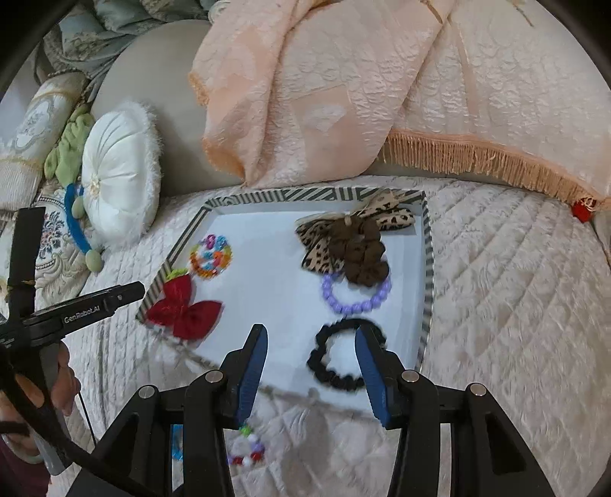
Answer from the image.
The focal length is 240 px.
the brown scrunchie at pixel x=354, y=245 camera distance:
0.224 m
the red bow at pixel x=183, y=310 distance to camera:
0.251 m
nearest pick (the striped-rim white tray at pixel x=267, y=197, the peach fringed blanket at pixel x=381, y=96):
The peach fringed blanket
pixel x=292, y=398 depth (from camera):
0.183 m
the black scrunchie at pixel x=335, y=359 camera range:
0.192 m
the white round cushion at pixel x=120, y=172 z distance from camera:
0.348 m
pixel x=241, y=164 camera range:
0.396 m
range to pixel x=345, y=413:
0.164 m
